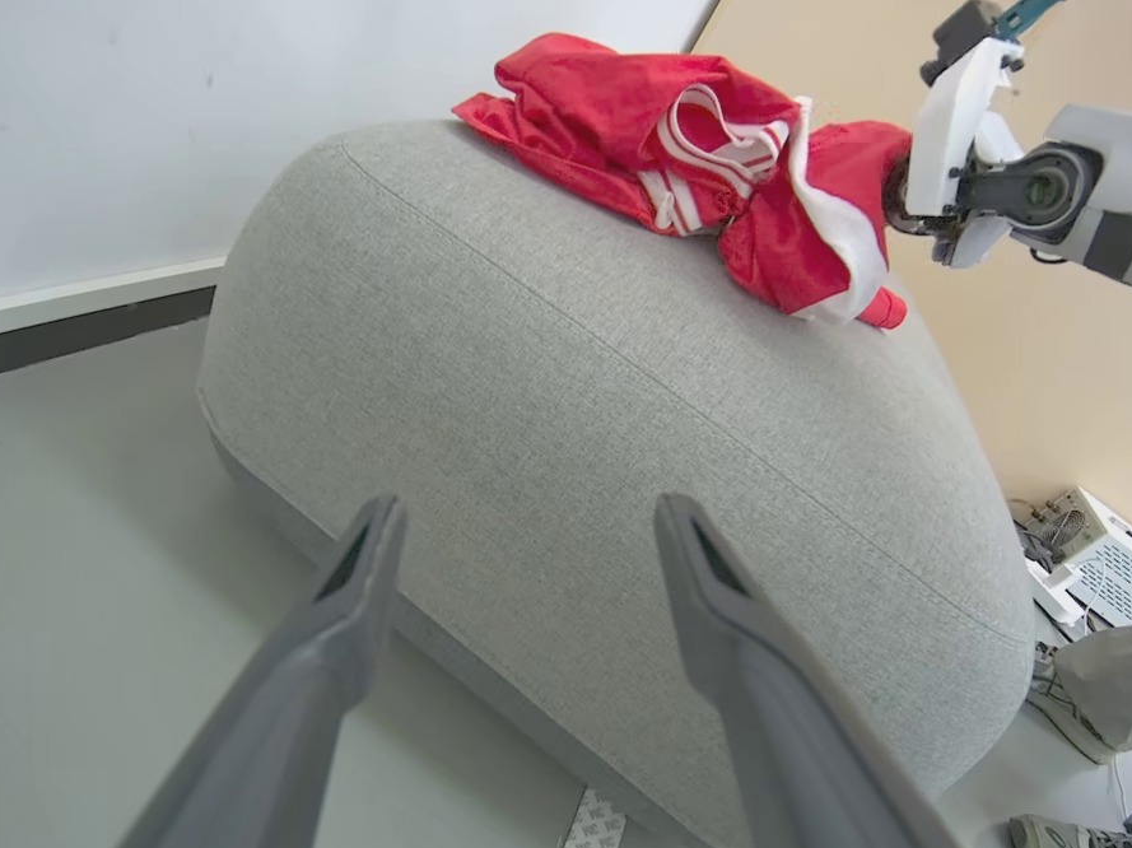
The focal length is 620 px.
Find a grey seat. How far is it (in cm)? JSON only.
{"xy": [591, 464], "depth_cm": 33.3}
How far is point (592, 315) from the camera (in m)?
0.340
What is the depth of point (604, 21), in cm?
103.8
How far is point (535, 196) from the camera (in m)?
0.377
